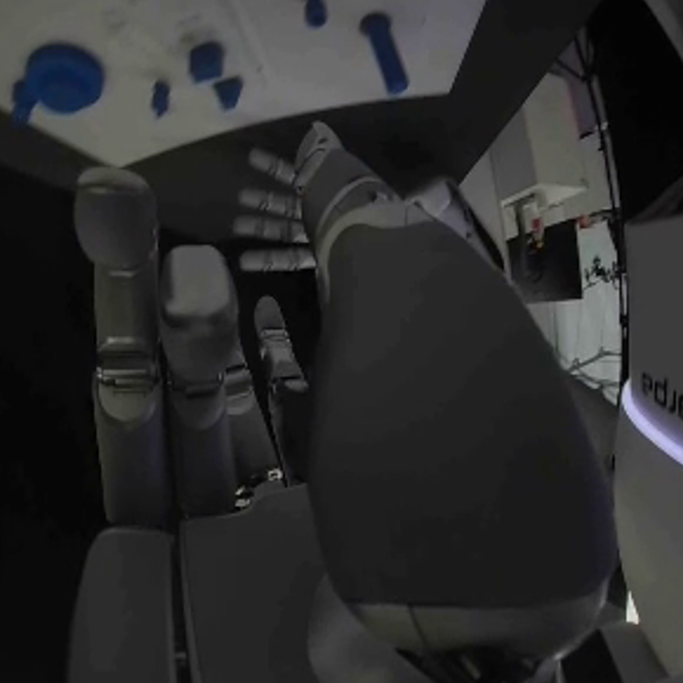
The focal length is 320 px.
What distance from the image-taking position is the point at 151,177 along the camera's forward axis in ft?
1.065

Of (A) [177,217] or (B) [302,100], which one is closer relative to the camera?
(B) [302,100]

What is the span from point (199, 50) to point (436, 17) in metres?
0.165

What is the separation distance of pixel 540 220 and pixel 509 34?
148.0cm

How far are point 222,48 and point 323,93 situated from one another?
0.104 metres

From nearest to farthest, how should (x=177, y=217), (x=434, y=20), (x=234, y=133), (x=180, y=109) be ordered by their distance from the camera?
1. (x=434, y=20)
2. (x=180, y=109)
3. (x=234, y=133)
4. (x=177, y=217)

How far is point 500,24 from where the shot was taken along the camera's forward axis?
0.171 m

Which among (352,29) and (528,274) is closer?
(352,29)

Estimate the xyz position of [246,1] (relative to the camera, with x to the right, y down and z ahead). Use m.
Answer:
(-0.058, -0.160, 0.138)

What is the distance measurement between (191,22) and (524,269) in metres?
1.677

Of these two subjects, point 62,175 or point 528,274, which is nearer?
point 62,175

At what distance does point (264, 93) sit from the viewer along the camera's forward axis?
0.230 m

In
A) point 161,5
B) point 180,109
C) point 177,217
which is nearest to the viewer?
point 161,5

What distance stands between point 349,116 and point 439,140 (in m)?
0.144

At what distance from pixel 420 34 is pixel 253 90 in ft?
0.457

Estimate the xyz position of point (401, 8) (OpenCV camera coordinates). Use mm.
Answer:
(40, -171, 156)

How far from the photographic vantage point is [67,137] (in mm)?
200

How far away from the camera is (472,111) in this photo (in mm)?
298

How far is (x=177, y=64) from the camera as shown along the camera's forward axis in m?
0.170

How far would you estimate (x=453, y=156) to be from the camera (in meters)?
0.419

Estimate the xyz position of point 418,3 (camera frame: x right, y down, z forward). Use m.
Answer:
(0.051, -0.173, 0.153)

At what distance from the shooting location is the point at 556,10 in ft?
0.491

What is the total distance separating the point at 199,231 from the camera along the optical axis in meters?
0.573
